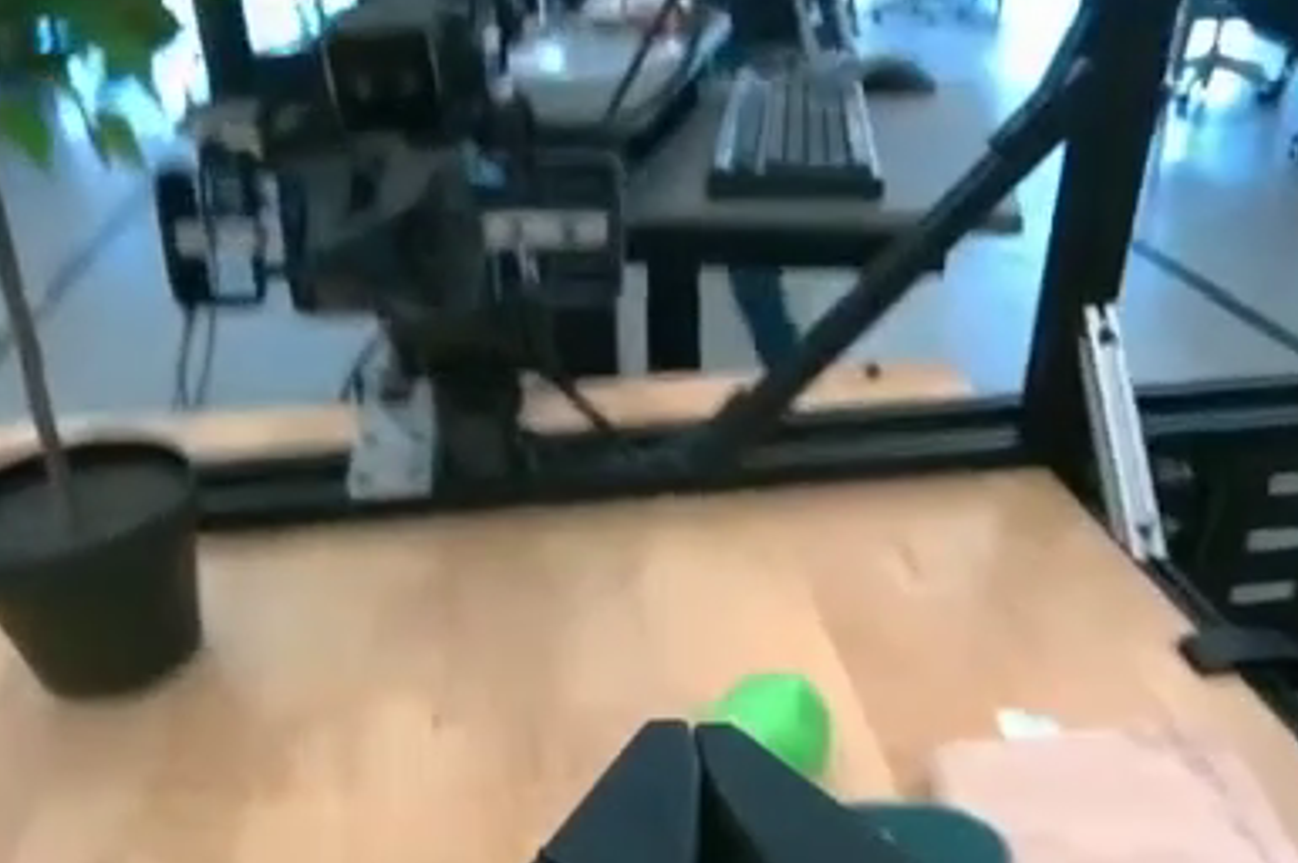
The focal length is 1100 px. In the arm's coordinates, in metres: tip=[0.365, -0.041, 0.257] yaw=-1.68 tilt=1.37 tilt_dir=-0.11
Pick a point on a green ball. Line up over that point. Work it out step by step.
Green ball: at (783, 702)
Spot straight below the gripper: below the picture
Error right in the picture ≈ 0.059 m
Error up in the picture ≈ 0.282 m
Picture right, in the arm's axes = (cos(yaw), sin(yaw)) = (cos(-1.68), sin(-1.68)) = (-0.109, -0.994)
Picture up, in the arm's axes = (-sin(yaw), cos(yaw)) = (0.994, -0.109)
Move = error right × picture right + error up × picture up = 0.059 × (-0.109, -0.994) + 0.282 × (0.994, -0.109) = (0.274, -0.089) m
Target = tip + move = (0.365, -0.041) + (0.274, -0.089) = (0.639, -0.130) m
Length of the move = √(0.274² + (-0.089)²) = 0.288 m
Already lined up (within 0.02 m)? 0.288 ≥ 0.02, so no
